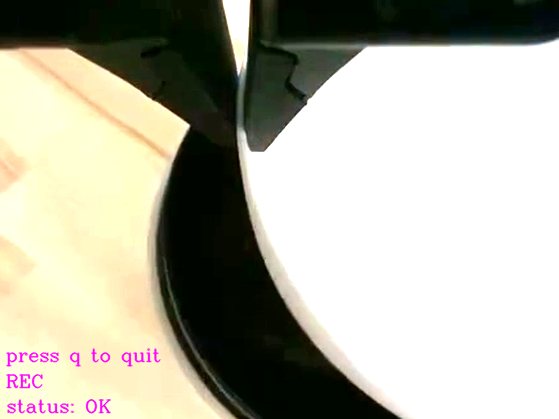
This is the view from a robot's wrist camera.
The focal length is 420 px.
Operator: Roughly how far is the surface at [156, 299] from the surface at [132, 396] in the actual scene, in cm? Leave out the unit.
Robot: 5.4
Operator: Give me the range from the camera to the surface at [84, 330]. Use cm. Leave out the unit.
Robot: 23.8
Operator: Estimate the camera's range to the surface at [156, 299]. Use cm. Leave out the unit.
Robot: 25.3
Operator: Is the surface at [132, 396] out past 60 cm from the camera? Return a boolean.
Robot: False
